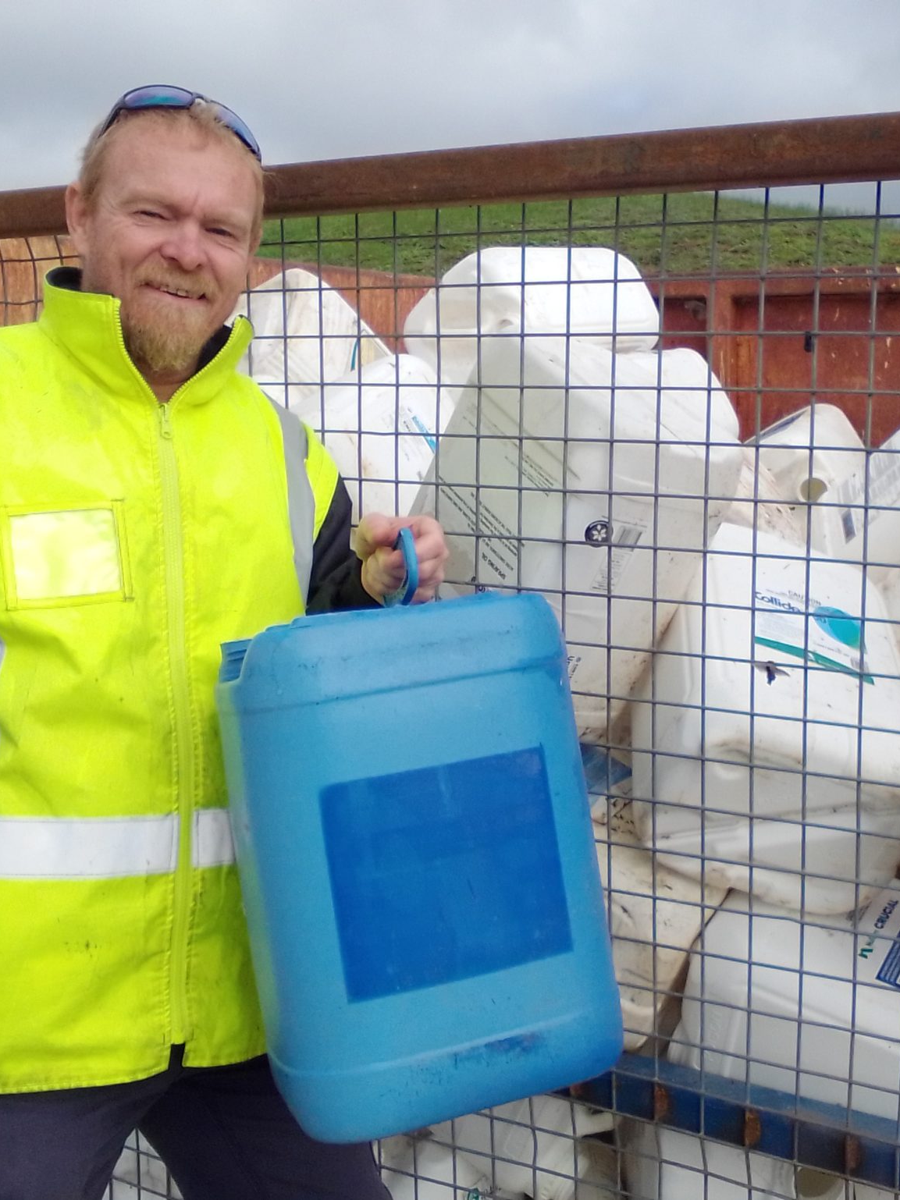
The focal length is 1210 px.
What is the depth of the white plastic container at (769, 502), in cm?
222.5
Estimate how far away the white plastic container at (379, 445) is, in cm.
217.6
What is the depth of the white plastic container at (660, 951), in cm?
178.5
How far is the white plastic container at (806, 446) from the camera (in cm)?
275.2
